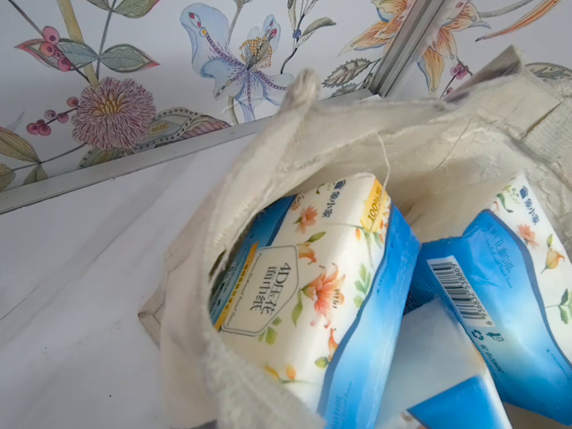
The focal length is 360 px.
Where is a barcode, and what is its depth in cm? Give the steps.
Location: (446, 268)
Opposite edges: (440, 259), (477, 321)
Size in the image = √((477 − 440)² + (321 − 259)²) = 72 px
Physical size ≈ 4.3 cm
Distance from the camera = focal length × physical size ÷ size in the image = 360 × 4.3 ÷ 72 = 21.5 cm
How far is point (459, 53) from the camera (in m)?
0.558
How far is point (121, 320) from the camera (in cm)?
33.3
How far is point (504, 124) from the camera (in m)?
0.198
